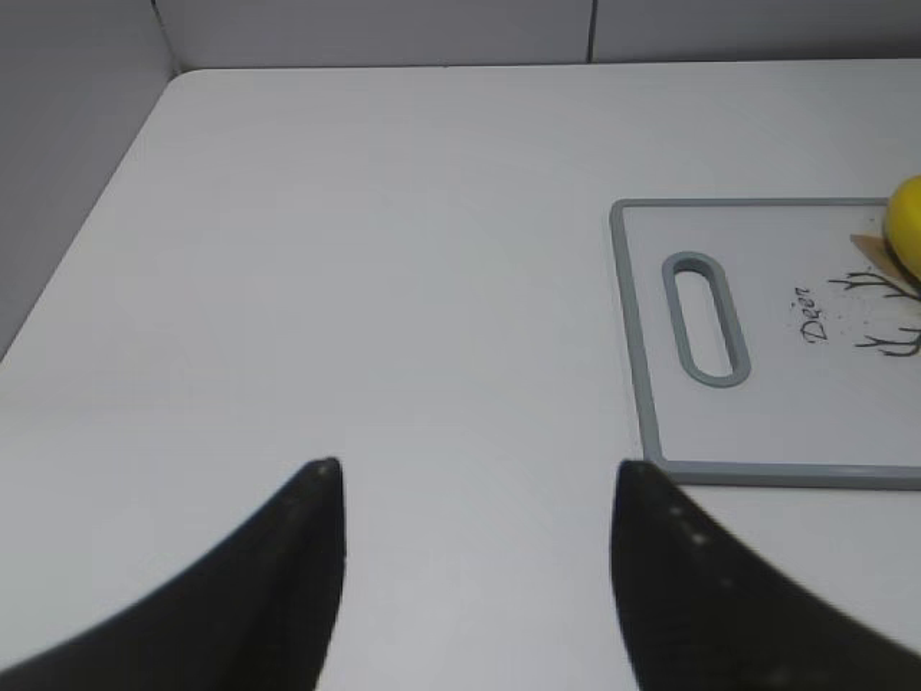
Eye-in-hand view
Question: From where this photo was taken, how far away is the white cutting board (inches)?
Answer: 15.8 in.

